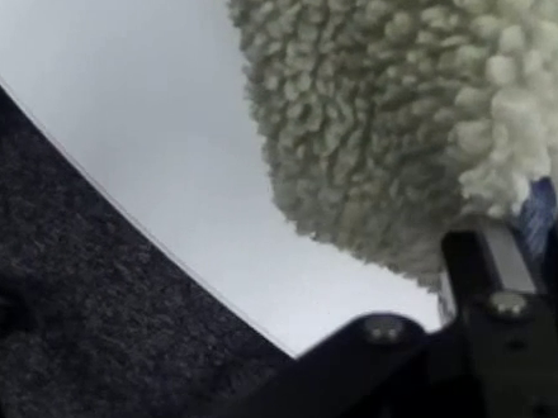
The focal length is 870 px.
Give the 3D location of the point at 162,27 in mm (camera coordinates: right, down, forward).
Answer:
(-39, -62, 295)

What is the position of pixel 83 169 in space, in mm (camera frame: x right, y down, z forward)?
(-63, -13, 291)

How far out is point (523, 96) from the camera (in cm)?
14.6

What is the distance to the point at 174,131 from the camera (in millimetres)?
289

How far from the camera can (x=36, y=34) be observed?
299 mm

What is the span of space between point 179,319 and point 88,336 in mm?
107

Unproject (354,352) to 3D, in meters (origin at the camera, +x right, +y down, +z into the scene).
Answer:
(0.010, 0.019, 0.118)

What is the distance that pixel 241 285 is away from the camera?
282mm

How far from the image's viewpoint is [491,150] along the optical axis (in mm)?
150

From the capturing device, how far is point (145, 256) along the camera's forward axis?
1041 millimetres

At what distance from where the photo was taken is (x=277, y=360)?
100.9 cm

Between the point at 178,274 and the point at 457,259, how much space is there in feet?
2.957

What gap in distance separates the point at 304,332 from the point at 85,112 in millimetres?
103

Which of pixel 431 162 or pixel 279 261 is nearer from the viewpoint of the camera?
pixel 431 162

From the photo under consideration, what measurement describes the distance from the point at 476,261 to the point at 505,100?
2.8 cm

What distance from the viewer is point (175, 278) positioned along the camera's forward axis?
3.395 ft

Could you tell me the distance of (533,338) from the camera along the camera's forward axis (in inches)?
4.55

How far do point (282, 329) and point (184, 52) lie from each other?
0.098 metres

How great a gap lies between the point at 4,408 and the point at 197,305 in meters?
0.247
